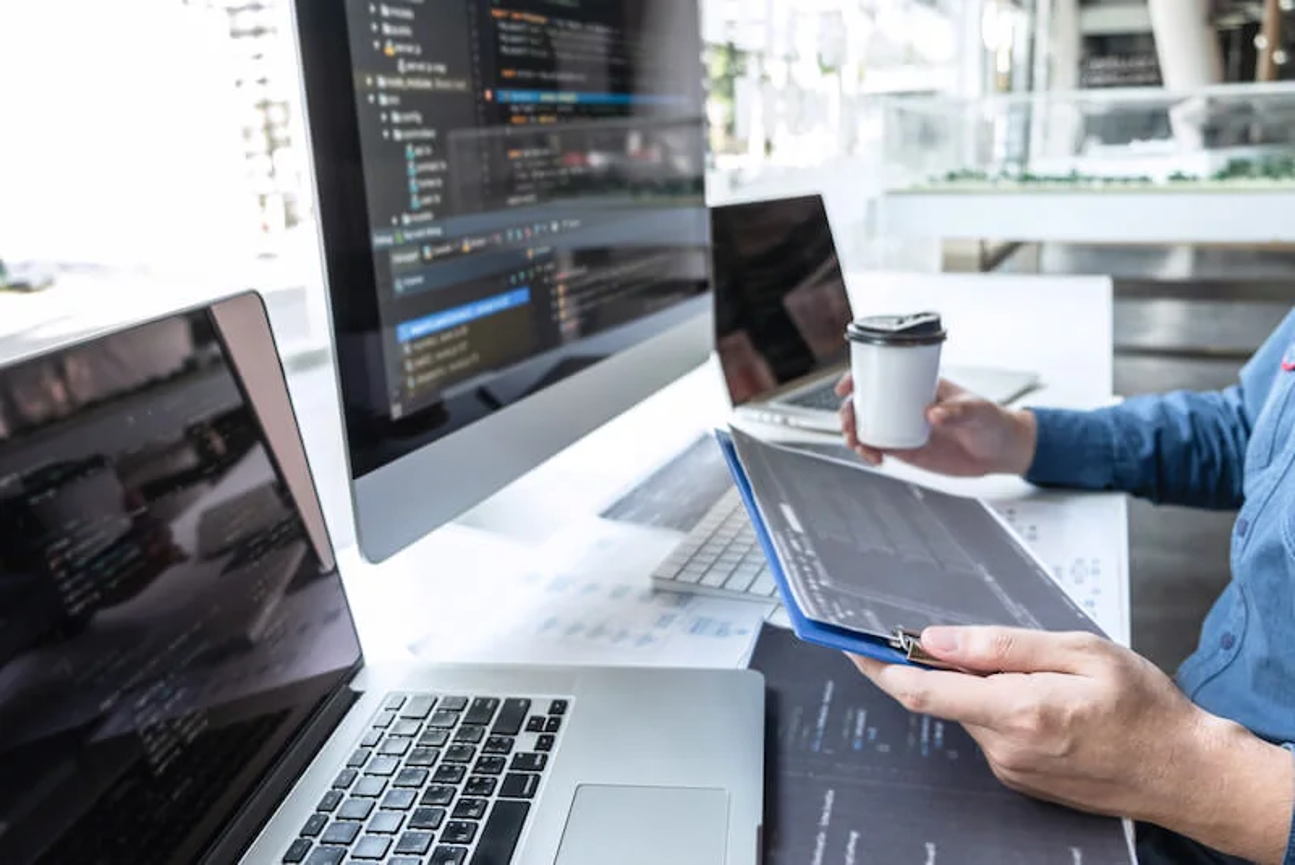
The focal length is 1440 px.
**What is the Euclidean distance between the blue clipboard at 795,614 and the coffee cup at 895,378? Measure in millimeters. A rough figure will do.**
417 millimeters.

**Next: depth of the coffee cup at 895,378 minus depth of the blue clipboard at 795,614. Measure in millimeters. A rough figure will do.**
363 millimeters.

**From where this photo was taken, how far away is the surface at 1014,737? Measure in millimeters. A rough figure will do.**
890 millimeters.

